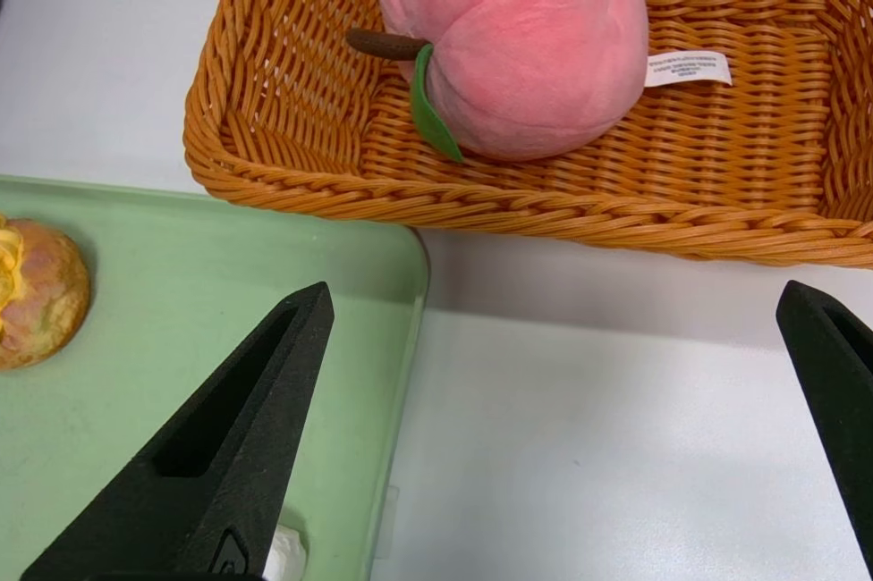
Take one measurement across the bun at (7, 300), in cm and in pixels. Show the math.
Real size: about 7.3 cm
Endpoints: (7, 219), (7, 368)
Size in the image = 368 - 219 = 149 px
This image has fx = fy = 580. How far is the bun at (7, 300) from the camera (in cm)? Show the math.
Distance = focal length * real size / size in the image = 580 * 7.3 / 149 = 28.4 cm
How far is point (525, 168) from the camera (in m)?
0.282
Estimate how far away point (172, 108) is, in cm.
33.5
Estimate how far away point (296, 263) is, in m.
0.295
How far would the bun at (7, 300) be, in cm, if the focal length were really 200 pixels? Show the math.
Distance = focal length * real size / size in the image = 200 * 7.3 / 149 = 9.8 cm
